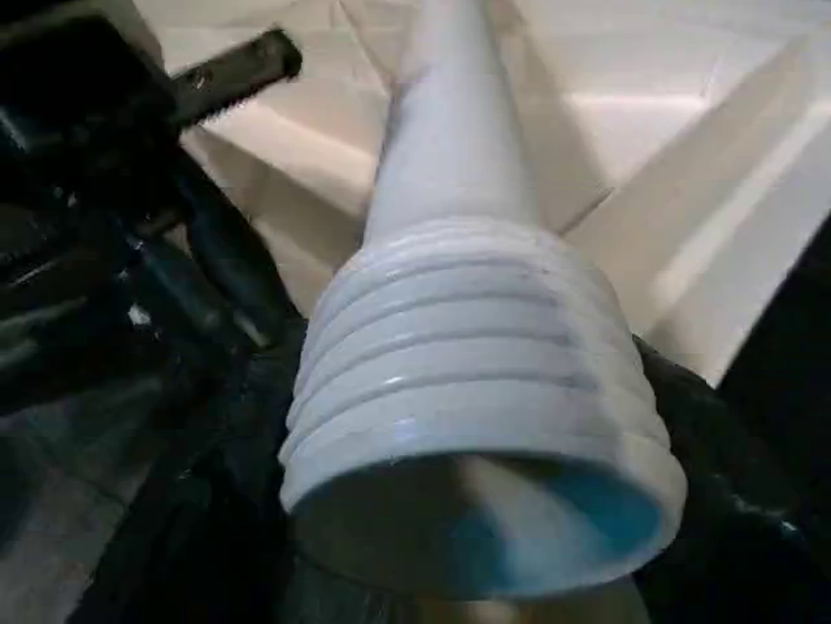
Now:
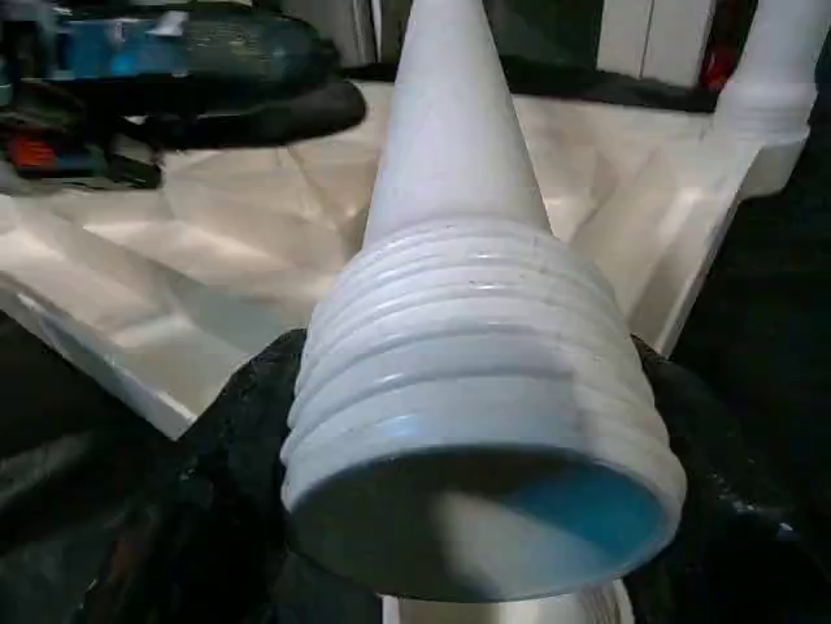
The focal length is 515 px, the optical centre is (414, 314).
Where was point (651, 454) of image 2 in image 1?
on the gripper
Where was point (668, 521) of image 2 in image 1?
on the gripper
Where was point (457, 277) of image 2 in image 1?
moved
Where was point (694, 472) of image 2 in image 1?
on the gripper
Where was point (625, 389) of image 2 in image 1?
on the gripper
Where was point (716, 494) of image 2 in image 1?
on the gripper
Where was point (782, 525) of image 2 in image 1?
on the gripper
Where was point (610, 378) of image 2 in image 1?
on the gripper
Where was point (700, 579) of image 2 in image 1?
on the gripper
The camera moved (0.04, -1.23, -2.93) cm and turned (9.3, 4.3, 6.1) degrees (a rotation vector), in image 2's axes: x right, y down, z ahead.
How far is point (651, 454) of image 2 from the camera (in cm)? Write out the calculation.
In image 1: it moves with the camera, so can't triangulate
Estimated depth ≈ 6.0 cm
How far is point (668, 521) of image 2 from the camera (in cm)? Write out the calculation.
In image 1: it moves with the camera, so can't triangulate
Estimated depth ≈ 6.2 cm
